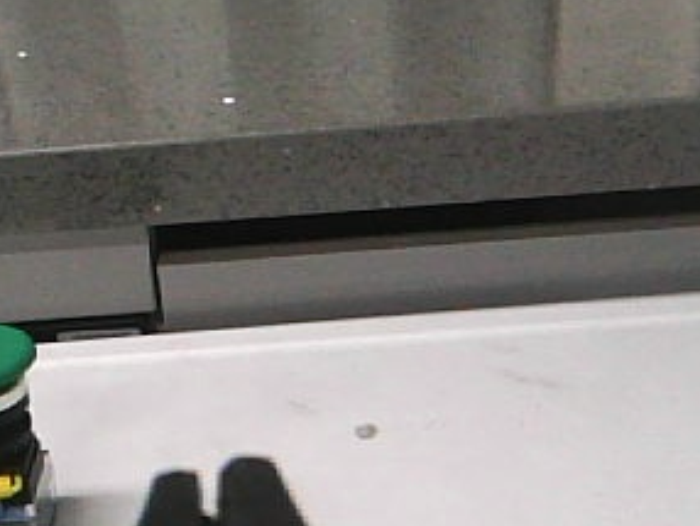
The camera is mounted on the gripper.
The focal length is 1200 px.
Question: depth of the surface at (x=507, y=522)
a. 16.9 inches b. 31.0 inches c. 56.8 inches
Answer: a.

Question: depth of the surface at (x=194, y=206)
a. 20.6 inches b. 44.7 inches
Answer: a.

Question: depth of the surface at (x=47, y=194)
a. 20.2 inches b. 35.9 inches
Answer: a.

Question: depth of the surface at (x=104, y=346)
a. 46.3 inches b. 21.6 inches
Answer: b.

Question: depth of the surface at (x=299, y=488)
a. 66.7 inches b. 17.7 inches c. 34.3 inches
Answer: b.

